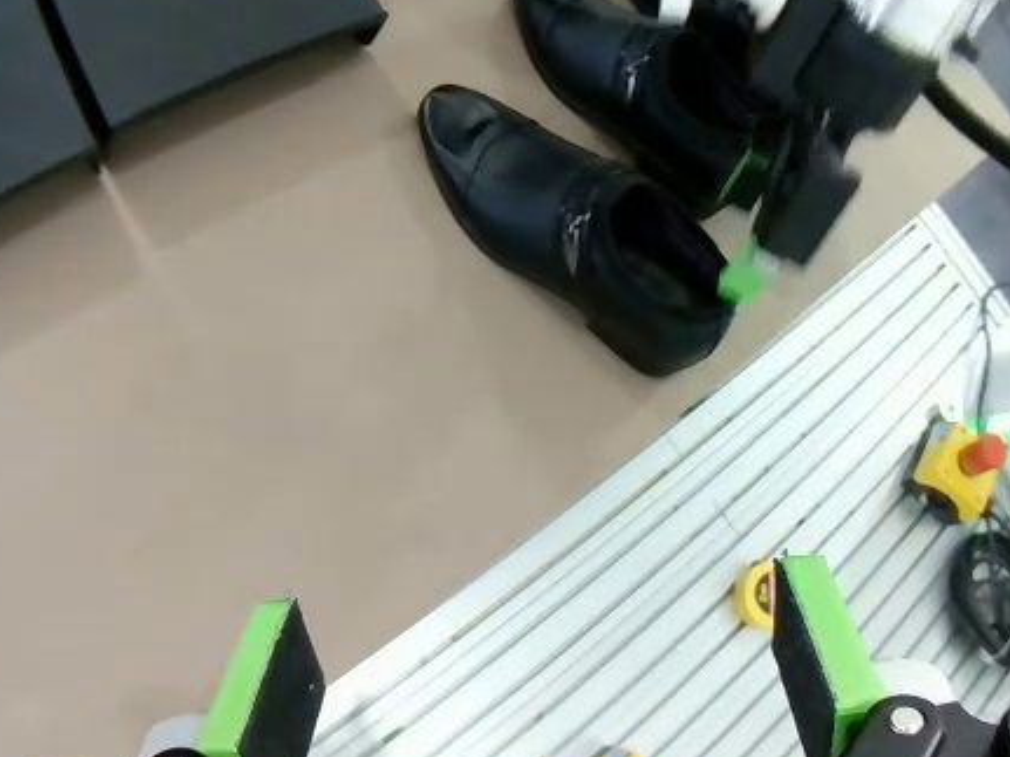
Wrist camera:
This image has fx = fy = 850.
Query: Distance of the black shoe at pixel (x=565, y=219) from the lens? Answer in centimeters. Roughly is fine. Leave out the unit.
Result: 55
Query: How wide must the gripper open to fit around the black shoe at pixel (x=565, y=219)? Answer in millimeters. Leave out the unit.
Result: 95
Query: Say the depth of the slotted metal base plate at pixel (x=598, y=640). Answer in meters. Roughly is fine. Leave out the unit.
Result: 0.67
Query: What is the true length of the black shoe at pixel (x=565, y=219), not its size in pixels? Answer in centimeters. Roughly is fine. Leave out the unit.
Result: 27
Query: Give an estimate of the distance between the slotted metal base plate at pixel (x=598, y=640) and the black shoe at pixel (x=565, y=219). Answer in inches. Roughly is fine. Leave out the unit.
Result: 14
